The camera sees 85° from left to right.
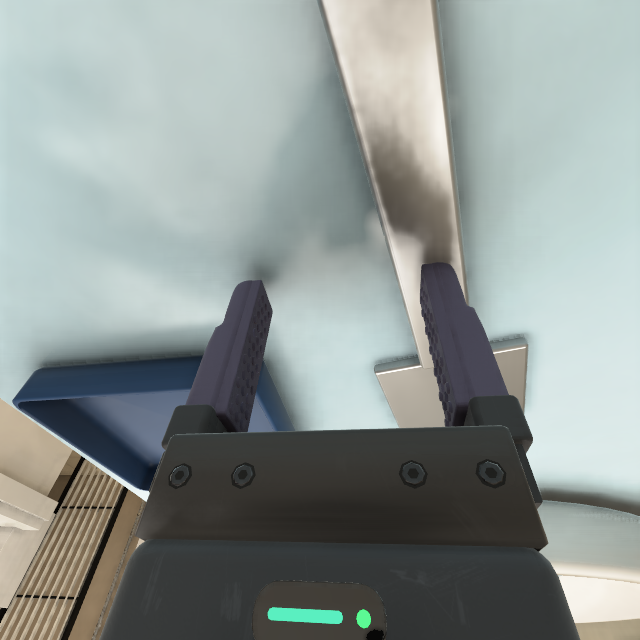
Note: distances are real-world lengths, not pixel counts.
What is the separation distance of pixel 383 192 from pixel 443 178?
0.017 meters

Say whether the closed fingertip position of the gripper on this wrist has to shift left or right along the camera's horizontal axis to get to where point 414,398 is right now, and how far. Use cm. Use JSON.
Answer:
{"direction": "right", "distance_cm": 4.2}

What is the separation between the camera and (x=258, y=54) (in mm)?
88

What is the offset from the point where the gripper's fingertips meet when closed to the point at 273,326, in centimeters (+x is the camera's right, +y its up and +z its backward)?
(-2.9, -1.4, -3.0)

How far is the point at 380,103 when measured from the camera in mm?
86

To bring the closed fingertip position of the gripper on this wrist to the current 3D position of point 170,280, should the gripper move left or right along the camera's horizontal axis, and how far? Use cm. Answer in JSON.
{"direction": "left", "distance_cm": 6.9}

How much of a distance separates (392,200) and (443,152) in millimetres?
18

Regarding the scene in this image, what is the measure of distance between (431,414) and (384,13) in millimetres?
178

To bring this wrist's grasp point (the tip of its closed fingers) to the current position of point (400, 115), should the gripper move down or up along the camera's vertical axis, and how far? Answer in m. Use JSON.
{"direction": "up", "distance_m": 0.040}

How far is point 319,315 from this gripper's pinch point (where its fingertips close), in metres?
0.027

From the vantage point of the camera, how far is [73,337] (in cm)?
17.1

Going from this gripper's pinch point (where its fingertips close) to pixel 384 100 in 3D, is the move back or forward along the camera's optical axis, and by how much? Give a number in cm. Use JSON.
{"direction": "back", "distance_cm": 4.4}

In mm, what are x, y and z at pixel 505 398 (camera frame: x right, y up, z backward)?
(41, -18, -78)

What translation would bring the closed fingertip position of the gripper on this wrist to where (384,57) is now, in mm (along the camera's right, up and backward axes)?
(7, 48, 50)

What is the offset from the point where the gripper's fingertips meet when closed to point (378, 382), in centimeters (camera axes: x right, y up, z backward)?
(2.3, -4.5, -5.8)

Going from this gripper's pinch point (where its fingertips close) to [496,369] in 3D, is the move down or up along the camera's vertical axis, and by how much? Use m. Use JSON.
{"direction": "down", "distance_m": 0.024}

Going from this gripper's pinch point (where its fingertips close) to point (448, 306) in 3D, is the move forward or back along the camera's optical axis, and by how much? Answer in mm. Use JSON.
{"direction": "back", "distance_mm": 27}

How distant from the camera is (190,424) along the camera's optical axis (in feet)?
0.279

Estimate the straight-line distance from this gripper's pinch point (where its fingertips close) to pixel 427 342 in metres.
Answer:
0.047

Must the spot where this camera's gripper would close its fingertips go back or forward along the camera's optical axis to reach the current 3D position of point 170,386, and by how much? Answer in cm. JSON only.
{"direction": "forward", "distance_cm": 3.3}
